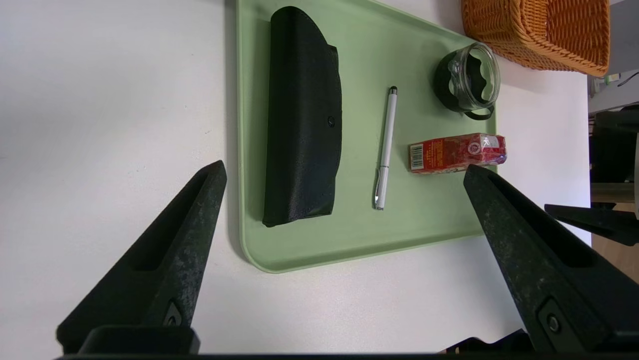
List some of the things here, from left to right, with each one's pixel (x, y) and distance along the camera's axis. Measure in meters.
1. green tray: [380, 46], 0.357 m
2. white pen: [380, 196], 0.343 m
3. red juice box: [455, 153], 0.326 m
4. glass jar: [467, 81], 0.367 m
5. brown wicker basket: [558, 35], 0.550 m

